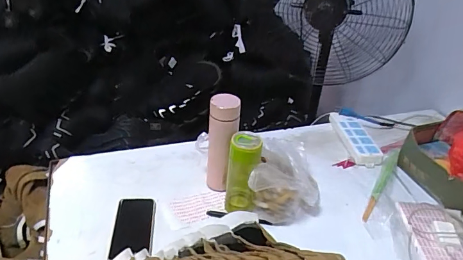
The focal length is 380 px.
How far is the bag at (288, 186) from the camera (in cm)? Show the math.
Edge pixels: (283, 139), (283, 225)
True span ≈ 19.2 cm
Apparent span = 225 − 139 = 86 px
Depth = focal length × true span ÷ apparent span = 380 × 19.2 ÷ 86 = 84.8 cm
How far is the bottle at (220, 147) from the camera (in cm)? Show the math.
Edge pixels: (225, 93), (221, 191)
True span ≈ 22.2 cm
Apparent span = √((225 − 221)² + (191 − 93)²) = 98 px
Depth = focal length × true span ÷ apparent span = 380 × 22.2 ÷ 98 = 86.1 cm
